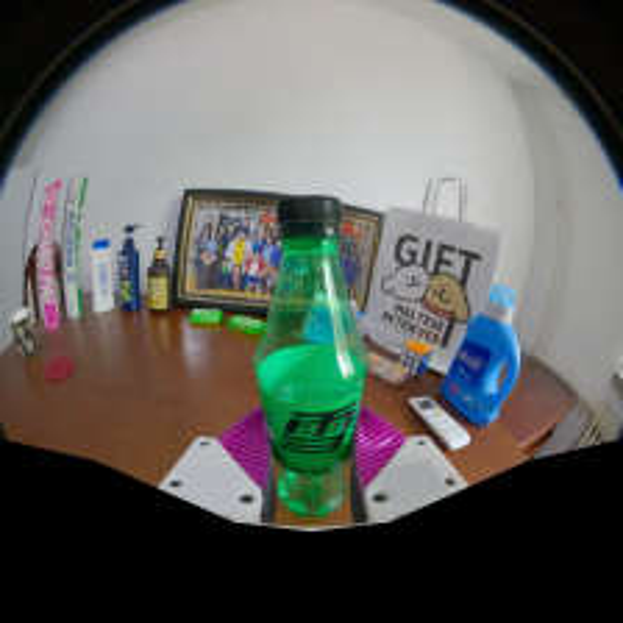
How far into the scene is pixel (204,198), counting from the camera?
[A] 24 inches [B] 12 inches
A
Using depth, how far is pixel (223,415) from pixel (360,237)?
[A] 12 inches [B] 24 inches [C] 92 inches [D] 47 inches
B
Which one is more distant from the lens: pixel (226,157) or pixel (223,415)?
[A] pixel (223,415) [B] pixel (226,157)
B
